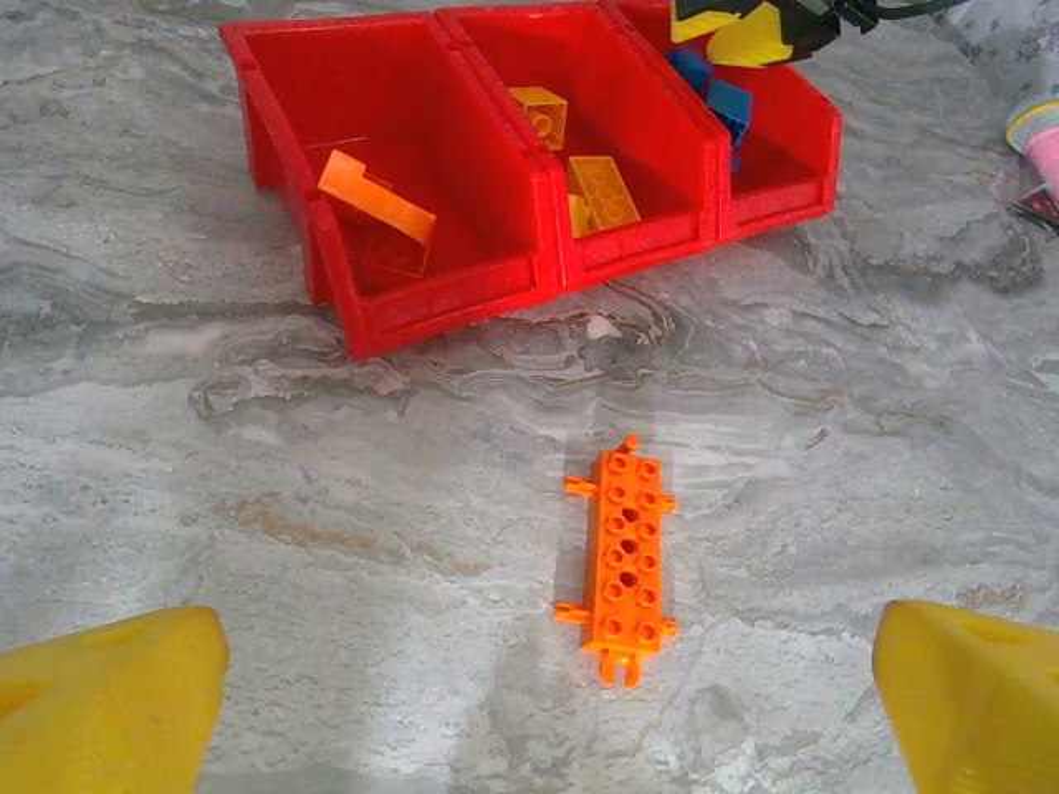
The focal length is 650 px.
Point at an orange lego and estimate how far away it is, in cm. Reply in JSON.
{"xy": [622, 624], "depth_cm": 28.8}
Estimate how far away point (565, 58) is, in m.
0.443
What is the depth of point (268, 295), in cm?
34.7
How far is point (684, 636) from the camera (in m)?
0.313
